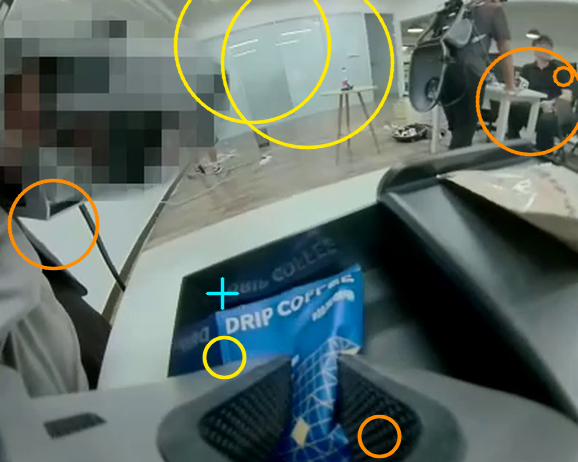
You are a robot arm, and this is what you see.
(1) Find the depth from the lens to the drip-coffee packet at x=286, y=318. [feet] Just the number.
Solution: 0.4
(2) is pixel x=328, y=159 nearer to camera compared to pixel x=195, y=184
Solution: Yes.
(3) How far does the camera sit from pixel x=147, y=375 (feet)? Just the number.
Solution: 0.5
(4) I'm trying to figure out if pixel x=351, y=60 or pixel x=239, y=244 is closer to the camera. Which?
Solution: pixel x=239, y=244
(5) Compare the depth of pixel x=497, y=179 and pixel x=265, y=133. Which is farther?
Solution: pixel x=265, y=133
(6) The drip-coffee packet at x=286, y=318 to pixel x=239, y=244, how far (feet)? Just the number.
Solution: 0.4
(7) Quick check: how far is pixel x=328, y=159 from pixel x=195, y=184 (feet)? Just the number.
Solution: 6.0
